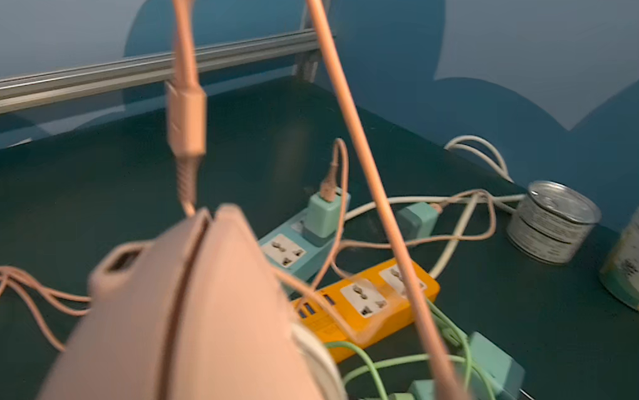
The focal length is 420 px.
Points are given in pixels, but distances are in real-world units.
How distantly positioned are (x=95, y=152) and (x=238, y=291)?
0.49 metres

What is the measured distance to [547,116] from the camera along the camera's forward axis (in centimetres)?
66.9

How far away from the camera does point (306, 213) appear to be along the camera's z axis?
0.41 m

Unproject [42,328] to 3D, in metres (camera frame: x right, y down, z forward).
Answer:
(-0.215, 0.094, 0.301)

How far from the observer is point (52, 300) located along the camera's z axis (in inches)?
12.60

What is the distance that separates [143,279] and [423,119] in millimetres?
741

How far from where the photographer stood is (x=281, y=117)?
2.138ft

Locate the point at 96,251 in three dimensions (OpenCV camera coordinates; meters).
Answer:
(-0.211, 0.046, 0.369)

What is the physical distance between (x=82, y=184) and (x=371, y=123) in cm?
45.7

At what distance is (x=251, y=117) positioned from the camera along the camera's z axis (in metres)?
0.63

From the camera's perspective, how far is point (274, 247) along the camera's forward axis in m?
0.39

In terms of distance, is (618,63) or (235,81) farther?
(235,81)

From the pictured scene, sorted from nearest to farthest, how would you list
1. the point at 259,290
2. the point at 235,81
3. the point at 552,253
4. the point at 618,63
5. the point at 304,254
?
the point at 259,290
the point at 304,254
the point at 552,253
the point at 618,63
the point at 235,81

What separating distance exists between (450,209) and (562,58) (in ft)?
0.87

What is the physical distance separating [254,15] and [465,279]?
0.51 m

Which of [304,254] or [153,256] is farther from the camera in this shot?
[304,254]

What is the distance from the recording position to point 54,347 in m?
0.30

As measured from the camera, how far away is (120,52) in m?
0.55

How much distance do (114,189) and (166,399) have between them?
1.422 ft

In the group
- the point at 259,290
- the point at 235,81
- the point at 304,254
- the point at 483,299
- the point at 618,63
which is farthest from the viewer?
the point at 235,81

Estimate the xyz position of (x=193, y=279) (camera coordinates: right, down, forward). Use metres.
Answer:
(-0.022, 0.012, 0.069)

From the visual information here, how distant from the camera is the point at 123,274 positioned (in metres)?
0.08

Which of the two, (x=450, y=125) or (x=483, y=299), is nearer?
(x=483, y=299)
